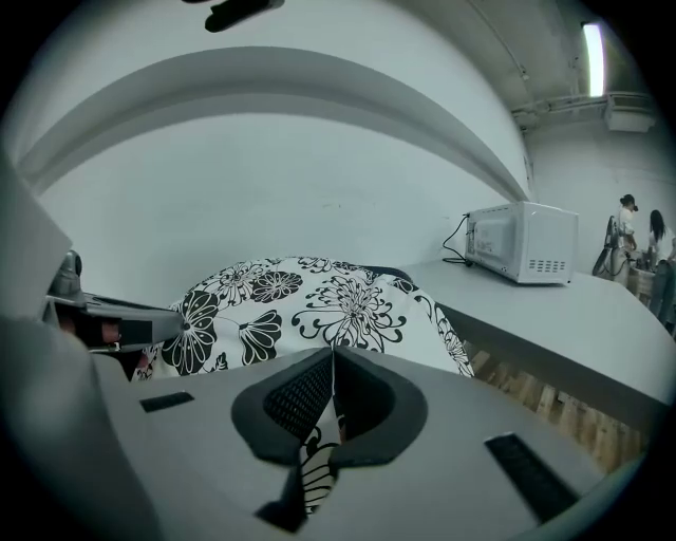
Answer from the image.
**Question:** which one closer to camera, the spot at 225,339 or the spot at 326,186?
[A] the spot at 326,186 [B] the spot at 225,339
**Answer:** B

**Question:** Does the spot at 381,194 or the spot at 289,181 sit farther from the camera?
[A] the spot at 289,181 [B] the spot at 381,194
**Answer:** B

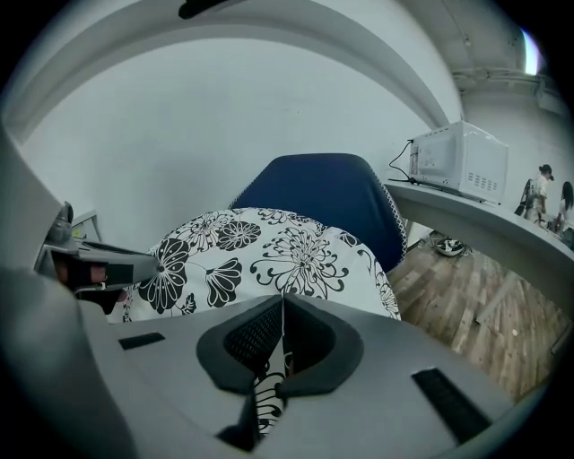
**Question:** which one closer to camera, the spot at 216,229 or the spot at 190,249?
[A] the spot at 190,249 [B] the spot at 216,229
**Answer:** A

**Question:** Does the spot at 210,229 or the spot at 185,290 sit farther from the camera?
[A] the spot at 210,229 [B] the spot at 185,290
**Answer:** A

